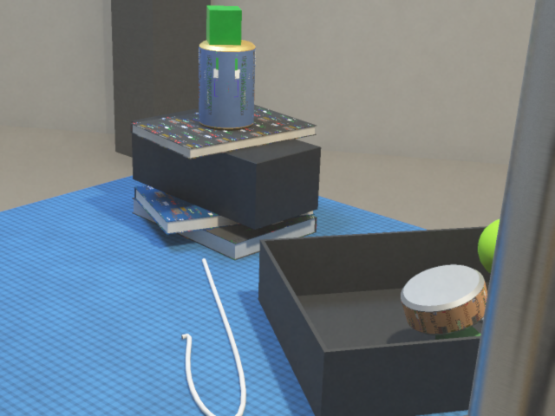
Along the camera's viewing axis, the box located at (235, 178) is 4 ft out.
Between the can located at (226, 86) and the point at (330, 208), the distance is 1 ft.
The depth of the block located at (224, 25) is 4 ft.
